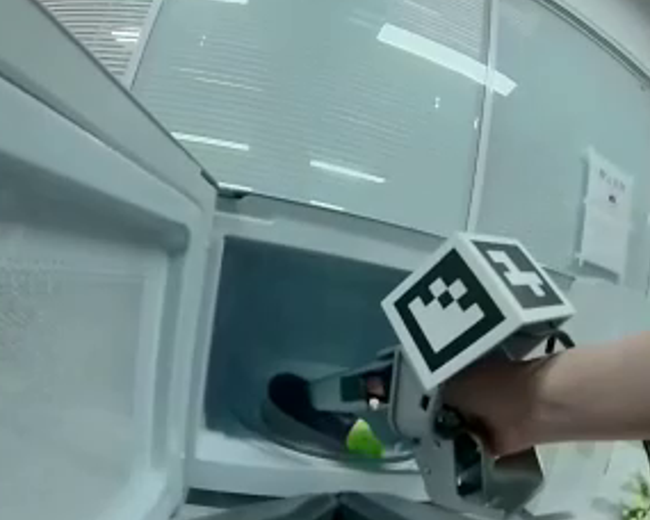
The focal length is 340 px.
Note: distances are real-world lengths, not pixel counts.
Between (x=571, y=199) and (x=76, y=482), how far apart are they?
59.86 inches

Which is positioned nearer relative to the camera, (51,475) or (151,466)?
(51,475)

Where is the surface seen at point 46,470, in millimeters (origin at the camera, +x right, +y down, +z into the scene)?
(-103, 72, 90)

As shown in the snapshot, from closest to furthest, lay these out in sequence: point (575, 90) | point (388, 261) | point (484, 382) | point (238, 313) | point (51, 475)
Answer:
point (51, 475)
point (484, 382)
point (388, 261)
point (238, 313)
point (575, 90)

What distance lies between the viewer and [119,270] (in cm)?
14.1

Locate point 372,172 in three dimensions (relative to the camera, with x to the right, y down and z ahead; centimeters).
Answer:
(13.8, -25.8, 100.7)

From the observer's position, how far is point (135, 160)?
127 mm

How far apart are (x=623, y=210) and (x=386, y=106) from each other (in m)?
1.136

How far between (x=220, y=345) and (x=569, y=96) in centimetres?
155.5

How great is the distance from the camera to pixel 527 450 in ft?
0.606

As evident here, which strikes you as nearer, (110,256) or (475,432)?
(110,256)

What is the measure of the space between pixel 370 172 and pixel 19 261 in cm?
98.3

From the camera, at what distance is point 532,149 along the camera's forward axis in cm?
113.2

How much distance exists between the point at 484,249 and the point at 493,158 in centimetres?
108.3

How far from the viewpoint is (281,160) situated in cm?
95.8

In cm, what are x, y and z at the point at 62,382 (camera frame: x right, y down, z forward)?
(-9.8, 4.1, 10.4)

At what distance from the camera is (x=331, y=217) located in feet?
0.856

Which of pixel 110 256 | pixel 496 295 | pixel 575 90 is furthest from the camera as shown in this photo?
pixel 575 90

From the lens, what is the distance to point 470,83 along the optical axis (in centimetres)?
109.3

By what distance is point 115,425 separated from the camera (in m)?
0.143

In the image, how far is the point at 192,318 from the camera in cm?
21.7

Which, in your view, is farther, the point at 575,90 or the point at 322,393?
the point at 575,90

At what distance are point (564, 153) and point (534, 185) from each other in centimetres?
22.6
